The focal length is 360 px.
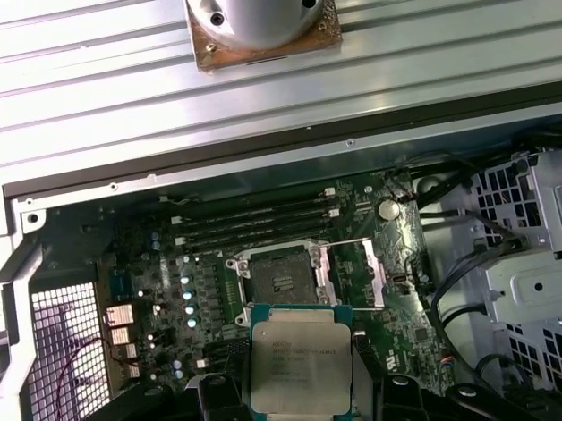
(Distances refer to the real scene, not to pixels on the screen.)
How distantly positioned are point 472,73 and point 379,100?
0.103 meters

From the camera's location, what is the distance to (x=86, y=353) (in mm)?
281

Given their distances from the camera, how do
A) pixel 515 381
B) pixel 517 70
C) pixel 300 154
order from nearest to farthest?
pixel 300 154
pixel 515 381
pixel 517 70

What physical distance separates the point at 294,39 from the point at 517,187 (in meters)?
0.255

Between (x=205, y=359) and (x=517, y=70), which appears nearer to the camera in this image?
(x=205, y=359)

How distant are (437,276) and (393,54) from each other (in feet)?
0.780

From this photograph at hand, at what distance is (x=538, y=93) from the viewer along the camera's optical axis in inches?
7.91

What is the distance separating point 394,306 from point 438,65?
25.7 cm

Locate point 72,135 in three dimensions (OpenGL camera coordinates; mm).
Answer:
(-224, 81, -378)

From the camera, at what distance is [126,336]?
0.314 meters

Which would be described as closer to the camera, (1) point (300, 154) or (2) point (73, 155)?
(1) point (300, 154)

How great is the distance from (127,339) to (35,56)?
319 millimetres

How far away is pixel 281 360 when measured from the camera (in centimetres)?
15.3

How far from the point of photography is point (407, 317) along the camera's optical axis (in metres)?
0.338

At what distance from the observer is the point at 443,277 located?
0.354 meters

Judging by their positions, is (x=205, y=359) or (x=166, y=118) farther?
(x=166, y=118)

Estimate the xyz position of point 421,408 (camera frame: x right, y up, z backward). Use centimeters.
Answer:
(3.8, -5.3, -9.4)

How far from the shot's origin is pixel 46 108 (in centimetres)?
37.9

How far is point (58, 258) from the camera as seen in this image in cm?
24.2

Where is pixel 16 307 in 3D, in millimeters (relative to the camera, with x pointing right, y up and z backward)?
(-162, -60, -214)

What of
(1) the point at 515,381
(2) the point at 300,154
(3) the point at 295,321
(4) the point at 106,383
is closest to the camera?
(3) the point at 295,321

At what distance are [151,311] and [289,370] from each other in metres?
0.230

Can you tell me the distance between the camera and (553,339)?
27.9 cm
